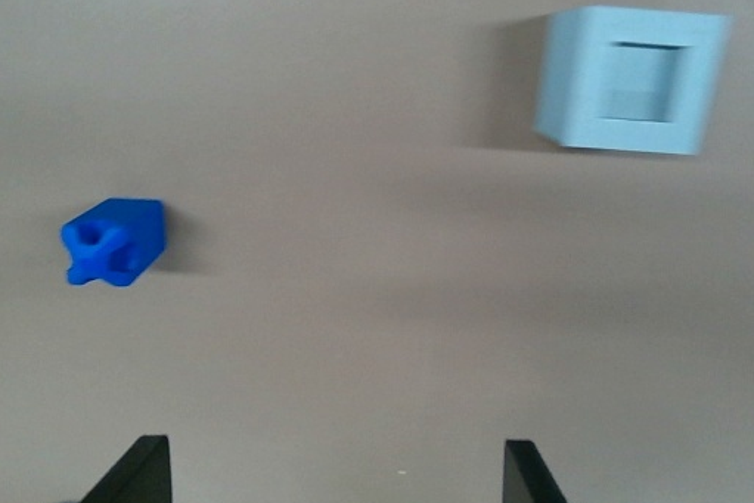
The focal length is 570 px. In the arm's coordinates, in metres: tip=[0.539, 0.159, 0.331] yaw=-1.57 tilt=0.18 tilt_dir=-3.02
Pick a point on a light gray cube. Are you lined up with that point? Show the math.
Light gray cube: at (630, 81)
Going straight down, the gripper lands at: (362, 186)
Offset right in the image ≈ 0.185 m
Offset up in the image ≈ 0.082 m
Image right, in the arm's axes = (cos(yaw), sin(yaw)) = (cos(-1.57), sin(-1.57)) = (0.001, -1.000)
Image up, in the arm's axes = (-sin(yaw), cos(yaw)) = (1.000, 0.001)
Move = offset right × image right + offset up × image up = 0.185 × (0.001, -1.000) + 0.082 × (1.000, 0.001) = (0.082, -0.185) m
Target = tip + move = (0.539, 0.159) + (0.082, -0.185) = (0.621, -0.026) m
Distance to move = √(0.082² + (-0.185)²) = 0.202 m
Lined up (within 0.02 m)? 0.202 ≥ 0.02, so no
